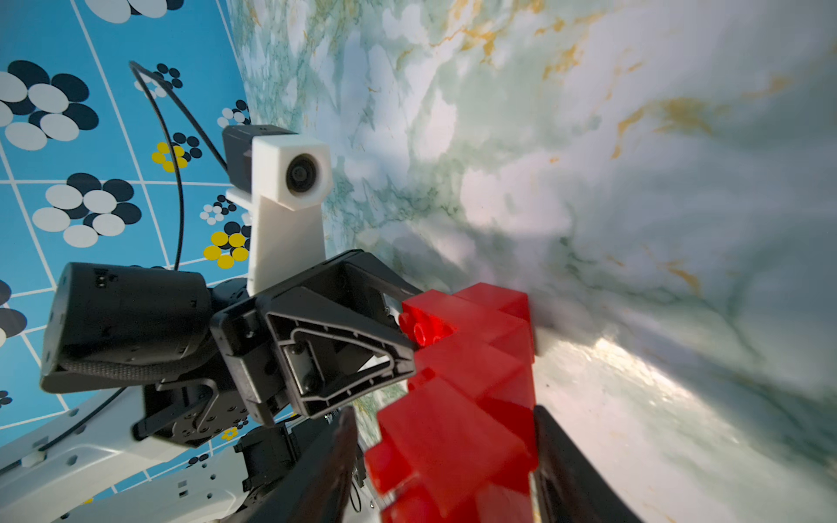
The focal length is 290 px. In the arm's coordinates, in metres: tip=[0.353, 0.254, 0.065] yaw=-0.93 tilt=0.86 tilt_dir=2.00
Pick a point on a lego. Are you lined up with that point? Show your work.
Lego: pixel (457, 435)
Spot straight below the gripper: (532, 351)
Error right in the picture ≈ 0.018 m, ignoring height (the point only appears left of the landing spot because of the viewpoint)
Error up in the picture ≈ 0.016 m, ignoring height (the point only appears below the landing spot because of the viewpoint)
Picture right, in the arm's axes = (cos(yaw), sin(yaw)) = (cos(-0.93), sin(-0.93)) = (0.598, -0.802)
Picture up, in the arm's axes = (-sin(yaw), cos(yaw)) = (0.802, 0.598)
Move = error right · picture right + error up · picture up = 0.018 · (0.598, -0.802) + 0.016 · (0.802, 0.598) = (0.024, -0.005) m
Goal = tip + move = (0.353, 0.254) + (0.024, -0.005) = (0.377, 0.249) m
Length of the move = √(0.024² + (-0.005)²) = 0.025 m
Lined up (within 0.02 m)? 0.025 ≥ 0.02, so no
